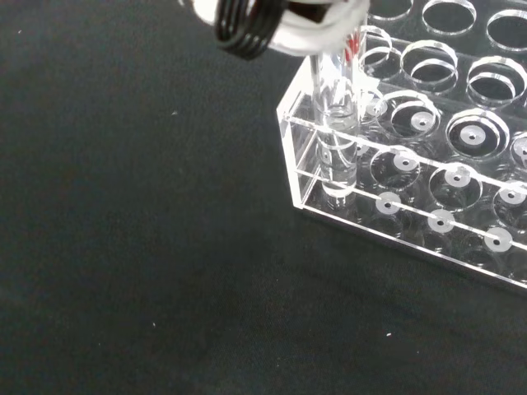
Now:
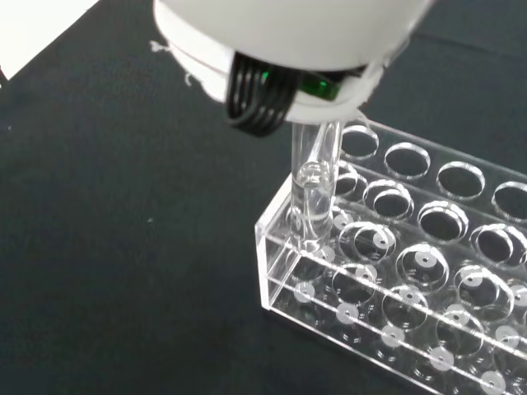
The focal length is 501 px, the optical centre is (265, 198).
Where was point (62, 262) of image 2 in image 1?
[83, 167]
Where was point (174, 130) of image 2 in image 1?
[186, 22]
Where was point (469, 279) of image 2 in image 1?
[523, 152]
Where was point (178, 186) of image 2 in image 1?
[195, 81]
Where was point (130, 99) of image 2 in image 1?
out of view
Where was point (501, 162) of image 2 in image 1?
out of view
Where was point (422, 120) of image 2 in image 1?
out of view
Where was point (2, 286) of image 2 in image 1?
[26, 195]
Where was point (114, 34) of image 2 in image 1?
out of view
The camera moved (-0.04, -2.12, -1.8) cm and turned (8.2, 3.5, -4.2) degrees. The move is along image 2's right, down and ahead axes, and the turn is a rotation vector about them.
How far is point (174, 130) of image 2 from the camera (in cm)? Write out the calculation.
Same point in image 1: (186, 22)
Lens distortion: small
Corrected for the turn = (186, 22) rotated by (-8.2, -3.5, 4.2) degrees = (168, 92)
Shift in y = 92 − 130 = -38 px
Pixels from centre = 92 − 198 = -106 px
Depth = (focal length × move down − pixels from centre × move ahead) ÷ shift = (501 × (-2.12) − (-106) × (-1.8)) ÷ (-38) = (-1062.12 − 190.8) ÷ (-38) = -1252.92 ÷ (-38) = 33.0 cm
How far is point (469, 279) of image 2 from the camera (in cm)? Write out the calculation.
Same point in image 1: (523, 152)
Lens distortion: small
Corrected for the turn = (523, 152) rotated by (-8.2, -3.5, 4.2) degrees = (485, 241)
Shift in y = 241 − 279 = -38 px
Pixels from centre = 241 − 198 = 43 px
Depth = (focal length × move down − pixels from centre × move ahead) ÷ shift = (501 × (-2.12) − 43 × (-1.8)) ÷ (-38) = (-1062.12 − (-77.4)) ÷ (-38) = -984.72 ÷ (-38) = 25.9 cm
